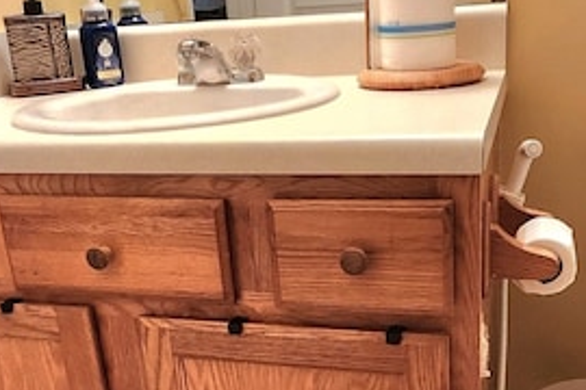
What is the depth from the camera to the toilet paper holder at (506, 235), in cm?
89.1
